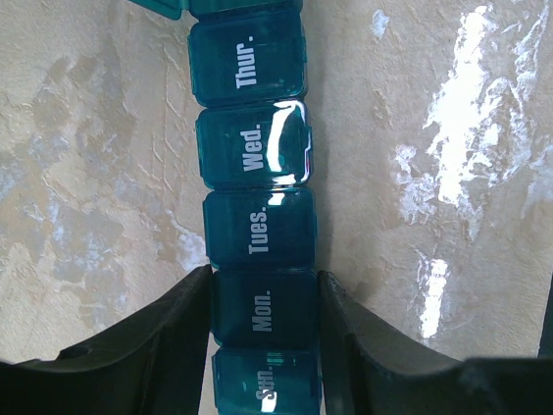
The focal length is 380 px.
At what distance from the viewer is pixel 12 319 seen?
0.622 feet

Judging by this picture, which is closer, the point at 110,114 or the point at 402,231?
the point at 402,231

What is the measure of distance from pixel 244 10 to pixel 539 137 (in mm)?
111

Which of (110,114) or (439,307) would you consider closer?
(439,307)

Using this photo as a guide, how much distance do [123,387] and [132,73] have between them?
0.445 feet

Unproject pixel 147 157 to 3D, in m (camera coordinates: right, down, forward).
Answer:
(-0.055, -0.021, 0.165)

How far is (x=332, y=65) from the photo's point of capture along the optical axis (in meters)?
0.145

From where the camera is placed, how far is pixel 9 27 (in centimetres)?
17.2

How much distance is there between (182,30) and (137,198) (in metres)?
0.072

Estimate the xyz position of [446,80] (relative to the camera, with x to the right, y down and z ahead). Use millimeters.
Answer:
(62, -46, 137)

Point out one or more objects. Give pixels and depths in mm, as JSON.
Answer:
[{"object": "table", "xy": [477, 125], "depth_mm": 136}, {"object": "containers", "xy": [282, 135], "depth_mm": 127}]

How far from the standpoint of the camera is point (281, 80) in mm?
125

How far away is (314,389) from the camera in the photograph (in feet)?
0.432

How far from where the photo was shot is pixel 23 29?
17.0 cm

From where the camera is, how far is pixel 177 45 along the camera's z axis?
6.16 inches

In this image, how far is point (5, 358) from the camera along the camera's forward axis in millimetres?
193

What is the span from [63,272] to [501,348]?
19.2 cm

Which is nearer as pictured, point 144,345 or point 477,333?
point 144,345
